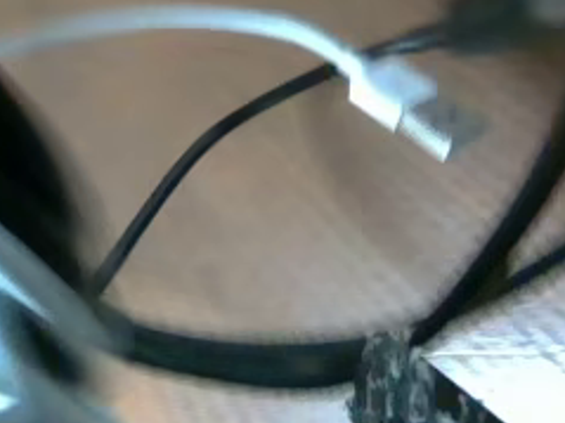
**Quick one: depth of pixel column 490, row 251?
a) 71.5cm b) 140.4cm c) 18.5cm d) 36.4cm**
c

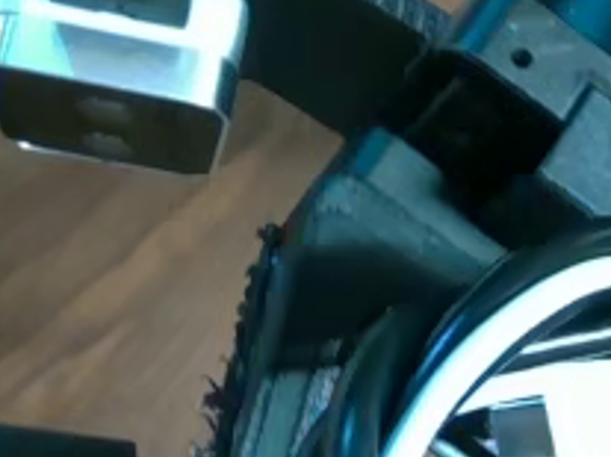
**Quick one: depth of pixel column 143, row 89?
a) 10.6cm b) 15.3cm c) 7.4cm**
b

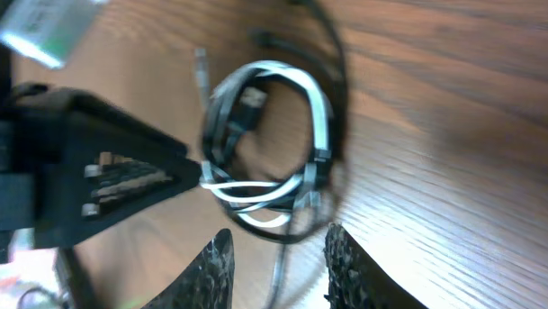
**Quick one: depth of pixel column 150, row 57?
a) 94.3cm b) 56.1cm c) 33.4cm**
c

